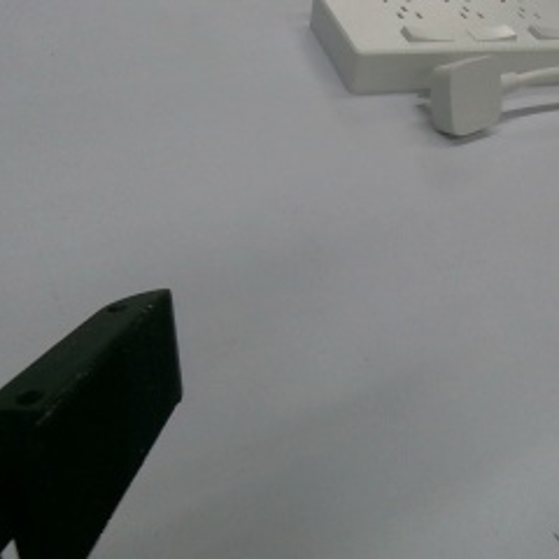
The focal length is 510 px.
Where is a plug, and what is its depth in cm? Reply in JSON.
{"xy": [464, 80], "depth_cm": 25.3}
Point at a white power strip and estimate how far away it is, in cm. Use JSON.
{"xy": [392, 40], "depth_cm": 28.2}
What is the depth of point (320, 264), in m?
0.201
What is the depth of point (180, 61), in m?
0.284
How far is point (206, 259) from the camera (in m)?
0.195
